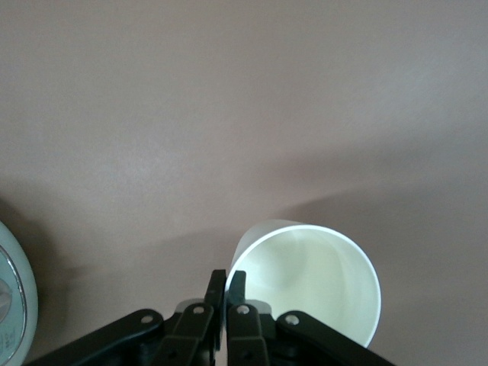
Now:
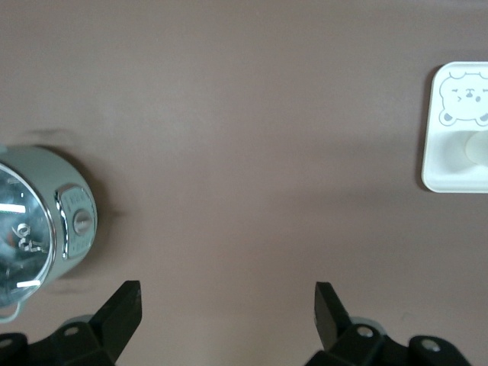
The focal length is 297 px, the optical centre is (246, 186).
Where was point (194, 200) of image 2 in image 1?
[201, 222]
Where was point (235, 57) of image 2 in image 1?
out of view
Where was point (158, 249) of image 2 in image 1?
hidden
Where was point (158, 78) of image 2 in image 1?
[103, 25]
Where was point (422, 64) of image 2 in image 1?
out of view
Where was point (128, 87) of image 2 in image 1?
[54, 50]
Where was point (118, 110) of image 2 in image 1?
[45, 92]
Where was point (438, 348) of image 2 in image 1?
on the gripper
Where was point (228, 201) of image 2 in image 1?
[261, 211]
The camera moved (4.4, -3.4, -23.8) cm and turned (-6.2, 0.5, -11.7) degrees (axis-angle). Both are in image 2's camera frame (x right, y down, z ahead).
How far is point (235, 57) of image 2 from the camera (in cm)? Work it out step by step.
Match in image 1: out of view, so can't triangulate
Estimated depth ≈ 50.6 cm
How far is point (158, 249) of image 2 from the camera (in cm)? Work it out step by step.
Match in image 1: hidden, so can't triangulate
Estimated depth ≈ 57.1 cm
